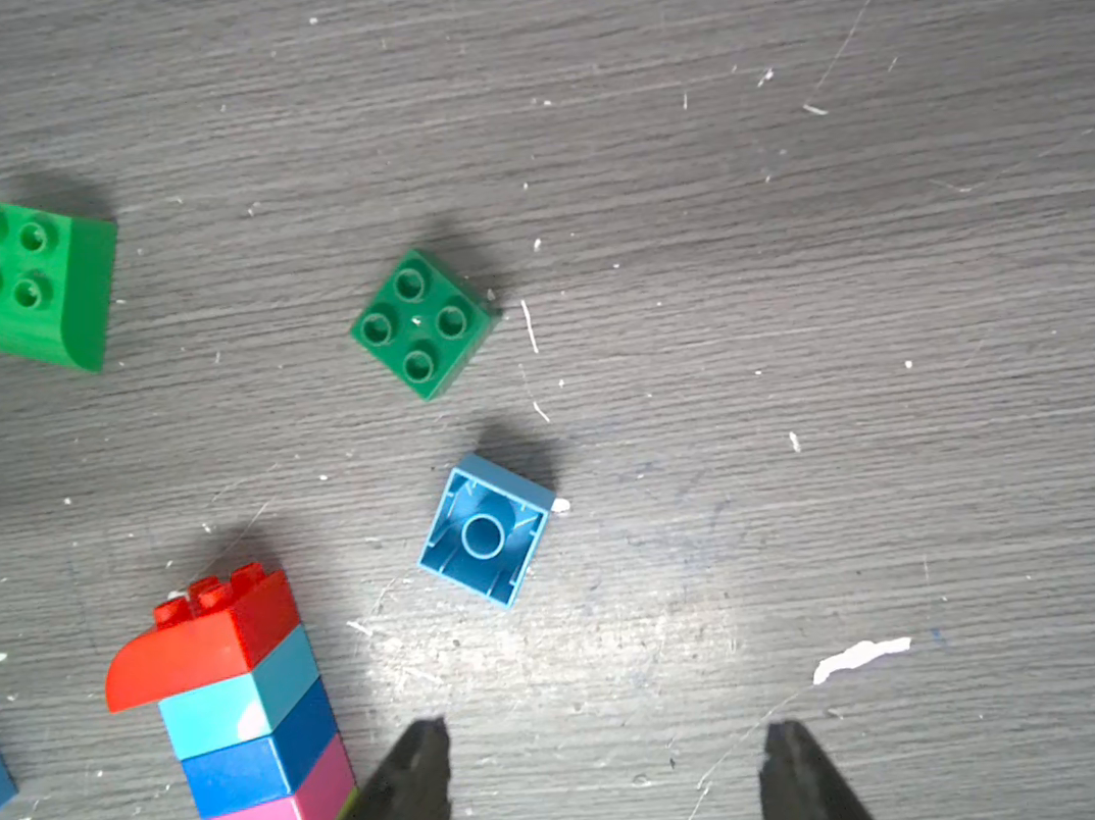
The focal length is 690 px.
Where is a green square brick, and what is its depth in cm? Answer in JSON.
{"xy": [38, 257], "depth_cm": 21.0}
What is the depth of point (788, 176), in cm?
21.5
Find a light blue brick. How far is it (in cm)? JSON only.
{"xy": [229, 711], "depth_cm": 20.8}
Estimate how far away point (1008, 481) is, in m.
0.22
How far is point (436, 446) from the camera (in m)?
0.23
